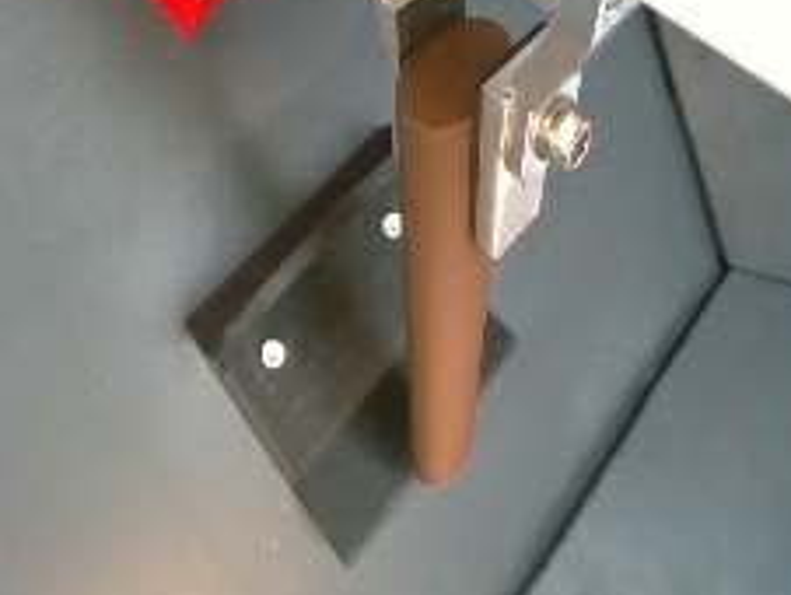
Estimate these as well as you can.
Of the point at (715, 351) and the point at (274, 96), the point at (715, 351) is higher.
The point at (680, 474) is 36 millimetres above the tabletop.
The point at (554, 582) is 16 millimetres above the tabletop.
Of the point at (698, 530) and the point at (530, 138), the point at (698, 530) is lower.
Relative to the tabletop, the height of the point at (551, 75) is 178 millimetres.
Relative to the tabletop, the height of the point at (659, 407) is 15 millimetres.
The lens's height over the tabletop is 261 millimetres.
